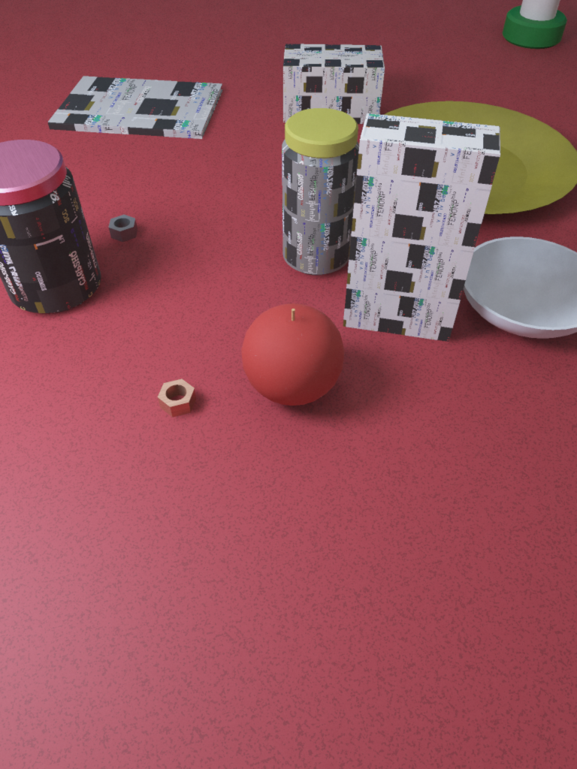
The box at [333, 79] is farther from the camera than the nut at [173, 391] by 0.261 metres.
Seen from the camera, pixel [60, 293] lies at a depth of 0.555 metres.
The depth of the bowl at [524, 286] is 0.594 metres.
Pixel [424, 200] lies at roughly 0.453 metres from the camera.
